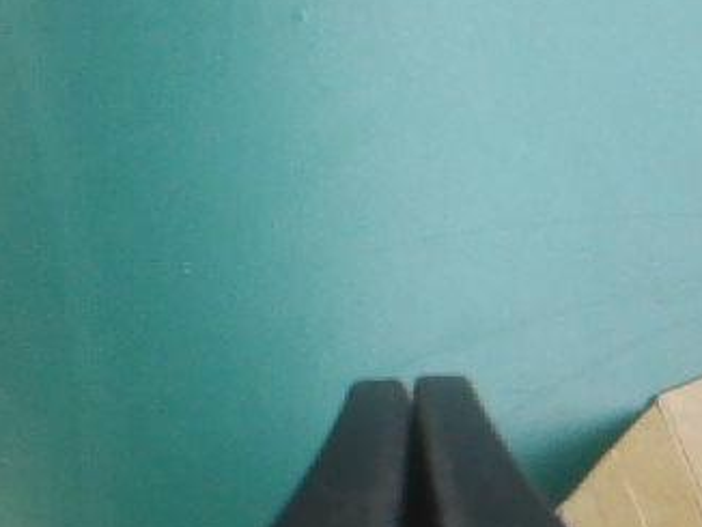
The surface at (177,130) lies at roughly 28.8 centimeters from the camera.
Measured from the camera, the surface at (259,525) is 27.8 centimeters away.
The surface at (263,214) appears at a camera distance of 28.7 centimeters.
The estimated depth of the surface at (192,280) from the camera is 28.4 centimeters.
The real-world distance between the surface at (192,280) and the surface at (259,525) is approximately 6.5 centimeters.
The distance between the lens and the surface at (134,125) is 28.7 centimeters.
The surface at (134,125) and the surface at (177,130) are 1.1 centimeters apart.
